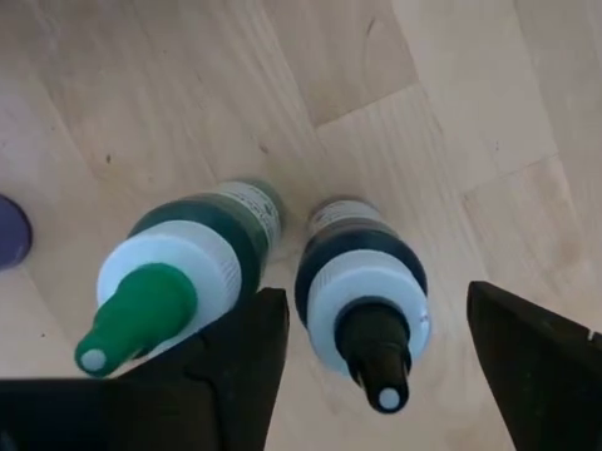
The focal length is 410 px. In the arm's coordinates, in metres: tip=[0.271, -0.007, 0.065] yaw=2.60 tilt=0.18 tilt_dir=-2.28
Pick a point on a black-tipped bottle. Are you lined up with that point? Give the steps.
Black-tipped bottle: at (365, 298)
Spot straight below the gripper: (380, 295)
Offset right in the image ≈ -0.006 m
Offset up in the image ≈ 0.008 m
Image right, in the arm's axes = (cos(yaw), sin(yaw)) = (cos(2.60), sin(2.60)) = (-0.857, 0.516)
Image up, in the arm's axes = (-sin(yaw), cos(yaw)) = (-0.516, -0.857)
Move = offset right * image right + offset up * image up = -0.006 * (-0.857, 0.516) + 0.008 * (-0.516, -0.857) = (0.001, -0.010) m
New position = tip + move = (0.271, -0.007) + (0.001, -0.010) = (0.272, -0.017) m
Distance to move = sqrt(0.001^2 + (-0.010)^2) = 0.010 m
Lined up (within 0.02 m)? 0.010 < 0.02, so yes
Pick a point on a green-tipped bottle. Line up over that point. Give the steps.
Green-tipped bottle: at (174, 295)
Spot straight below the gripper: (380, 295)
Offset right in the image ≈ -0.042 m
Offset up in the image ≈ 0.012 m
Image right, in the arm's axes = (cos(yaw), sin(yaw)) = (cos(2.60), sin(2.60)) = (-0.857, 0.516)
Image up, in the arm's axes = (-sin(yaw), cos(yaw)) = (-0.516, -0.857)
Move = offset right * image right + offset up * image up = -0.042 * (-0.857, 0.516) + 0.012 * (-0.516, -0.857) = (0.030, -0.032) m
New position = tip + move = (0.271, -0.007) + (0.030, -0.032) = (0.301, -0.039) m
Distance to move = sqrt(0.030^2 + (-0.032)^2) = 0.044 m
Lined up to begin with (within 0.02 m)? 0.044 >= 0.02, so no
